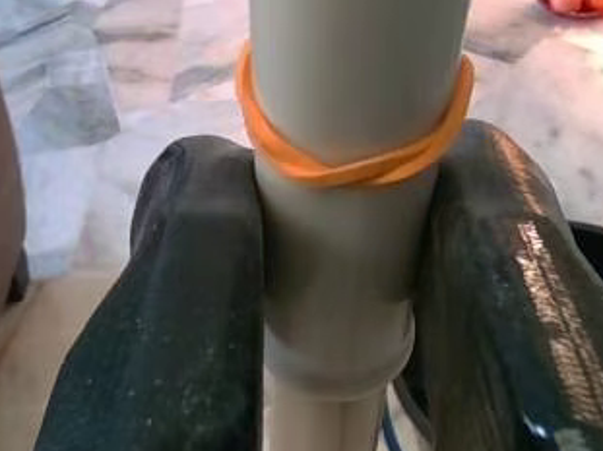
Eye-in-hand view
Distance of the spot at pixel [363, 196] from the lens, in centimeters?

The spot at pixel [363, 196] appears at a camera distance of 7.7 cm.

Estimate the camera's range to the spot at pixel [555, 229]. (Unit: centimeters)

From the viewpoint of this photo, the spot at pixel [555, 229] is 7.9 cm away.

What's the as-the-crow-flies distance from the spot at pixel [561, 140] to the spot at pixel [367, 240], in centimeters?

The distance of the spot at pixel [561, 140] from the spot at pixel [367, 240] is about 128.3 cm.

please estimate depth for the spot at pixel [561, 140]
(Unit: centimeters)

From where the picture was taken, the spot at pixel [561, 140] is about 128.9 cm away.

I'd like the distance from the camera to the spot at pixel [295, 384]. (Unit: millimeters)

The spot at pixel [295, 384] appears at a camera distance of 108 mm.

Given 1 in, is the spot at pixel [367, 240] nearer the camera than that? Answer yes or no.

No.

